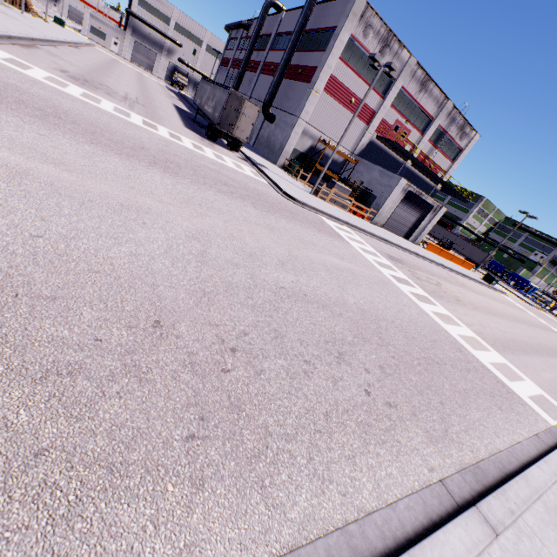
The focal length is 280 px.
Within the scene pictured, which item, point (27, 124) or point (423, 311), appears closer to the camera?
point (27, 124)

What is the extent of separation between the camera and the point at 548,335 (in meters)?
25.5

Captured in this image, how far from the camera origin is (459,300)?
1767 centimetres

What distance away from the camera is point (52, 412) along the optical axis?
2559mm

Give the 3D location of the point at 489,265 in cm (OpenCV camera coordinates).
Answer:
(5238, -313, 6912)

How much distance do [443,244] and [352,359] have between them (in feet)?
155

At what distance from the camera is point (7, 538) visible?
6.13 ft

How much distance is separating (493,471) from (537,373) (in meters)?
10.5

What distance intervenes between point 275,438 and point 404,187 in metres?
28.3

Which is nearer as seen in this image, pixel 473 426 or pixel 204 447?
pixel 204 447

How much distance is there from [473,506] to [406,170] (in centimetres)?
3855

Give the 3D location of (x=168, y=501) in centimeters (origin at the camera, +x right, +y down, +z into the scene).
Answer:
(-96, 195, 244)

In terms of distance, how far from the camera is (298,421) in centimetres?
382

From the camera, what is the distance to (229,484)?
9.12ft

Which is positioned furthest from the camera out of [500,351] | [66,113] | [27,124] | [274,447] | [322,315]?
[500,351]

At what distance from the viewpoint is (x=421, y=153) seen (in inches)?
1385

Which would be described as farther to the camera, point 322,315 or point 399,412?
point 322,315

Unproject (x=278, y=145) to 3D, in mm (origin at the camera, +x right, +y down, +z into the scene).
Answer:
(-46, -14081, 29547)

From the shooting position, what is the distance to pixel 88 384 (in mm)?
2910

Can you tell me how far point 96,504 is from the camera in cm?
221

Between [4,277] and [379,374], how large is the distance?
20.8 feet

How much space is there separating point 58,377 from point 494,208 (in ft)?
327

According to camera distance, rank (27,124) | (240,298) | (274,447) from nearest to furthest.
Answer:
(274,447) → (240,298) → (27,124)
